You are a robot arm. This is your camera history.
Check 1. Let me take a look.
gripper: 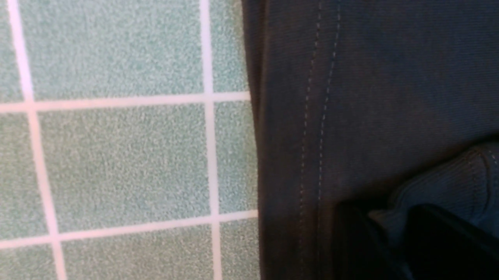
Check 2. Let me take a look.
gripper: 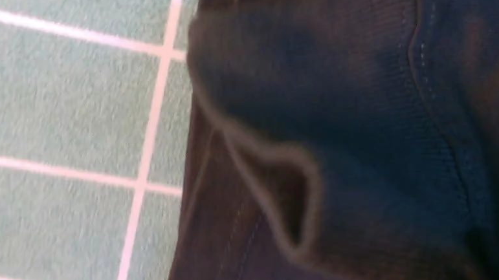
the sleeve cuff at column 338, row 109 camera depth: 14.2cm
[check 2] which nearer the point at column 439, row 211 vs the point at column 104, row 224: The point at column 439, row 211
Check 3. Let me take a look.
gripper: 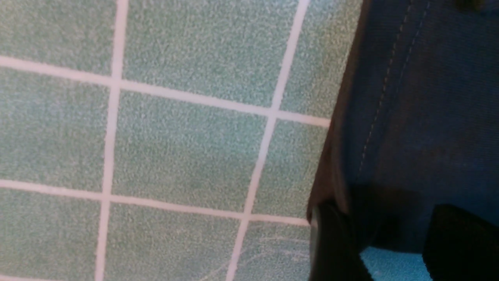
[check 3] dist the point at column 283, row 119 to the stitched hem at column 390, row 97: 3.4cm
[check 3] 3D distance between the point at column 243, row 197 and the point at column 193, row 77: 4.5cm
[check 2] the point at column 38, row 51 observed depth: 14.8cm
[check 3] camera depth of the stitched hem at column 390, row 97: 11.1cm
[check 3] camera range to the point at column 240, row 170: 11.9cm
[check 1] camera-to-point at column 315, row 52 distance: 10.2cm
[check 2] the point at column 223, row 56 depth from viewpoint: 14.0cm
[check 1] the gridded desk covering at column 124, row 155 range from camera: 10.2cm
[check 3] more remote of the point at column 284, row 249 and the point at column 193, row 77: The point at column 284, row 249
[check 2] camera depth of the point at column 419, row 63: 14.2cm
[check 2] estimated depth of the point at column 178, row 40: 15.1cm
